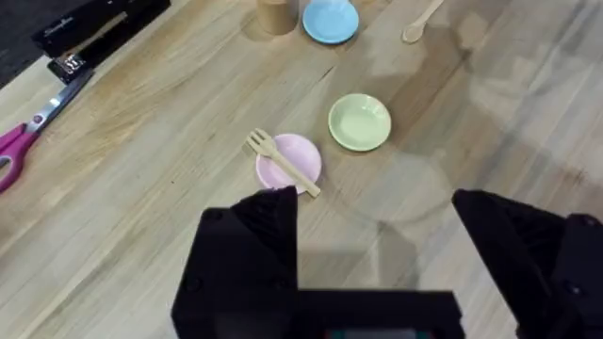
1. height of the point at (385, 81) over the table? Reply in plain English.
Its height is 0 mm.
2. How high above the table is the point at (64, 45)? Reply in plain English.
It's 48 mm up.
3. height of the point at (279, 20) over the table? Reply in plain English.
It's 25 mm up.
